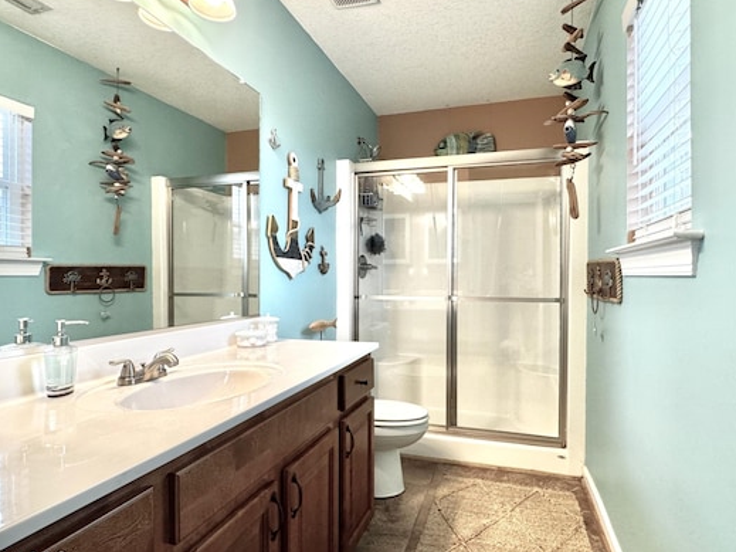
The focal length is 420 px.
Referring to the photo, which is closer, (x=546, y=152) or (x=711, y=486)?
(x=711, y=486)

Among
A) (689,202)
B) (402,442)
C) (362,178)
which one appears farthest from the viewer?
(362,178)

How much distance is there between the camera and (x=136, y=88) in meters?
1.33

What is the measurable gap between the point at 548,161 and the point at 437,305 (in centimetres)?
126

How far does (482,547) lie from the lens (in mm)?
1847

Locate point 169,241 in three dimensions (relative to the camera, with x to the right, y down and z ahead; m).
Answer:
(-0.67, -0.12, 1.44)

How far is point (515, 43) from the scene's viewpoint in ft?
7.98

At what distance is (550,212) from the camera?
2.82 metres

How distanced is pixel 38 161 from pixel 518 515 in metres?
2.38

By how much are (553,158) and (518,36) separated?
750 mm

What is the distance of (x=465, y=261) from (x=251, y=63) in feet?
6.26

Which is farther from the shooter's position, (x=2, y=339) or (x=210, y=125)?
(x=210, y=125)

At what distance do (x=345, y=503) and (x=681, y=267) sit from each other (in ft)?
4.36

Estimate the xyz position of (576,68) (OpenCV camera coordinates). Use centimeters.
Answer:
(133, -132, 256)

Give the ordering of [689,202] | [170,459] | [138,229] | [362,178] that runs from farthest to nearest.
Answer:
1. [362,178]
2. [138,229]
3. [689,202]
4. [170,459]

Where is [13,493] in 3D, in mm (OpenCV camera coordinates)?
(-482, 294, 599)

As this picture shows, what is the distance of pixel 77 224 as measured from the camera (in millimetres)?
1149

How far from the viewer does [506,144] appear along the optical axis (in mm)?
3283

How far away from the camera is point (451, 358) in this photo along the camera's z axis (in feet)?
9.74

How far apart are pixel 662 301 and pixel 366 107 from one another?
2.77 metres

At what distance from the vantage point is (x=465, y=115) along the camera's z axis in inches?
133

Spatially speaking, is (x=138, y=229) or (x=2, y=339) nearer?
(x=2, y=339)

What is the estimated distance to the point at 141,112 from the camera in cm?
134
